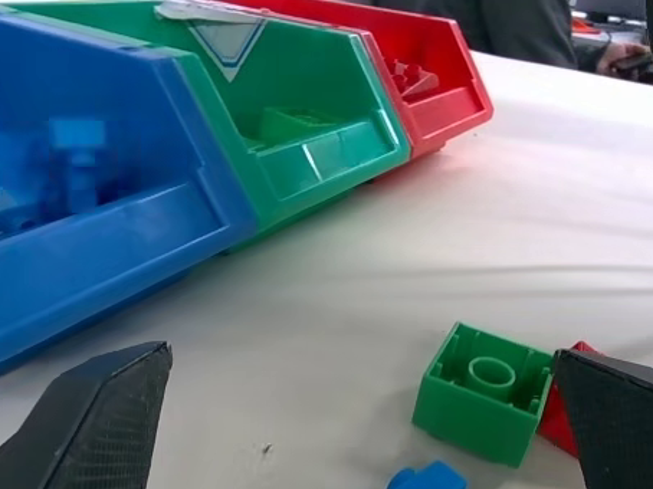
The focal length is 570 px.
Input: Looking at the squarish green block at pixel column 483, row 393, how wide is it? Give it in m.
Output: Something like 0.034 m.
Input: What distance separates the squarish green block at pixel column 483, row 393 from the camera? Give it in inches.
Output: Close to 6.5 in.
